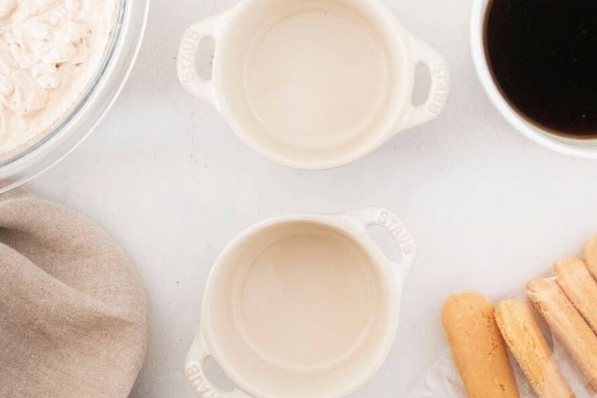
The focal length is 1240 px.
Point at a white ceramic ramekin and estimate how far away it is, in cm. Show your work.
Position in the image: (271, 12)
Opposite edges: (179, 52), (448, 89)
Apparent span = √((448 - 179)² + (89 - 52)²) = 272 px
Actual span ≈ 13.8 cm
Depth = focal length · actual span / apparent span = 1240 · 13.8 / 272 = 62.9 cm
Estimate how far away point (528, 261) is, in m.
0.667
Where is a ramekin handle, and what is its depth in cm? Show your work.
Position in the image: (435, 86)
Opposite edges: (422, 124), (433, 48)
Apparent span = √((433 - 422)² + (124 - 48)²) = 77 px
Actual span ≈ 3.8 cm
Depth = focal length · actual span / apparent span = 1240 · 3.8 / 77 = 61.2 cm
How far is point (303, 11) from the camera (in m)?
0.650
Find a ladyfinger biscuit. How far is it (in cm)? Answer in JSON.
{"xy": [491, 390], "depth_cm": 64.1}
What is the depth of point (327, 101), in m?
0.649
